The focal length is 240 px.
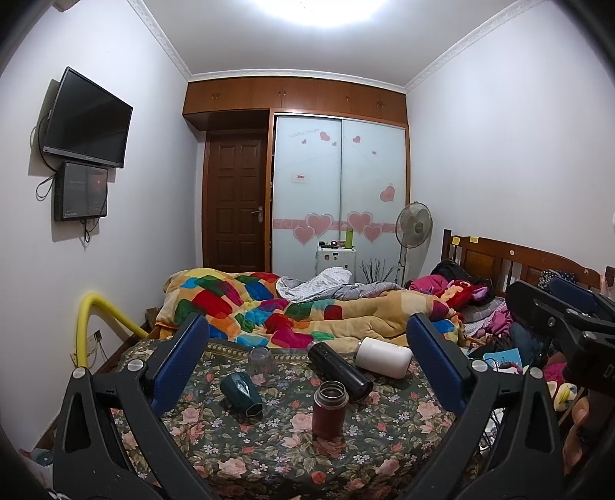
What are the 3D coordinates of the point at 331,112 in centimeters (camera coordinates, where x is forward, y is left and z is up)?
(218.9, -24.7, 141.8)

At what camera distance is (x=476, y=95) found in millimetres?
1138

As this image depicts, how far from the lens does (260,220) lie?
2.896 m

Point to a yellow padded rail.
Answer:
(82, 327)

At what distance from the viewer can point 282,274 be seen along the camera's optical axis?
2428 mm

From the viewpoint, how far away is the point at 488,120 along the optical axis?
1.088m

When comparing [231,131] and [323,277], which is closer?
[323,277]

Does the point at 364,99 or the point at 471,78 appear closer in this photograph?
the point at 471,78

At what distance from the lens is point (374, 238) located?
245.1 cm

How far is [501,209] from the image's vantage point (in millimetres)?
1117

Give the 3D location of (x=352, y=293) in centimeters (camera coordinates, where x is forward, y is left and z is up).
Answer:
(108.3, -20.7, -21.1)

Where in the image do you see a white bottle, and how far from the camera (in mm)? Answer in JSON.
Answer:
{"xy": [383, 357], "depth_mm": 497}

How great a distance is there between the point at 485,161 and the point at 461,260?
760 mm

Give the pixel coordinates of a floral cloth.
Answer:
(269,454)

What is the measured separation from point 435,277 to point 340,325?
0.983 meters

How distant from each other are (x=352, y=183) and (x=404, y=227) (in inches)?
29.59

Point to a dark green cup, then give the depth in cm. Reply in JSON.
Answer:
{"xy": [241, 394], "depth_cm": 38.7}

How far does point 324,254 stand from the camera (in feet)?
6.953

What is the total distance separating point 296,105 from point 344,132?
0.585 metres

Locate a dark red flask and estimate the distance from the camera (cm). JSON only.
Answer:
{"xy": [329, 410], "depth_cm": 31.4}

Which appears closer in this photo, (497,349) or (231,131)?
(497,349)

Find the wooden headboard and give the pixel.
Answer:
[519, 262]

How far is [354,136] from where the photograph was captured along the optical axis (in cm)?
227.9
